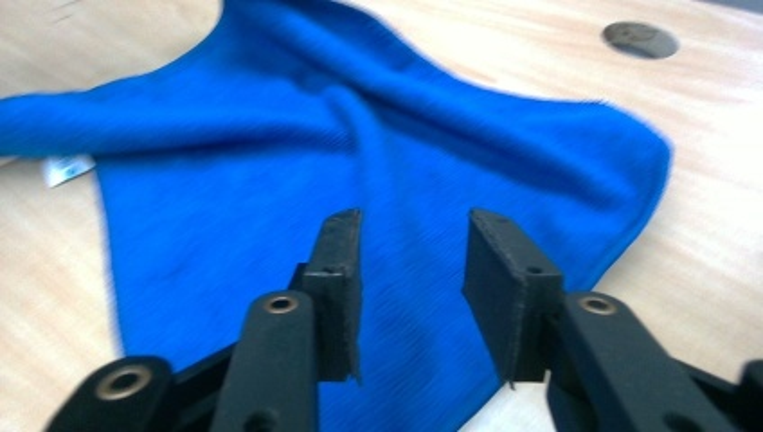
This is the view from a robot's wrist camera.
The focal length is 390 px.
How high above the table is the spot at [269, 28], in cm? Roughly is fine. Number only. 2
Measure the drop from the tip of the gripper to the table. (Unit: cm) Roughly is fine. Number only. 6
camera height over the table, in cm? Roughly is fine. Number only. 15
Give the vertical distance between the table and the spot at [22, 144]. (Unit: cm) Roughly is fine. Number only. 2
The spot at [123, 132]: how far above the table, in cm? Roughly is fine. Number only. 2
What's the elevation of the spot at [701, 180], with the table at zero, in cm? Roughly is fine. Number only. 0
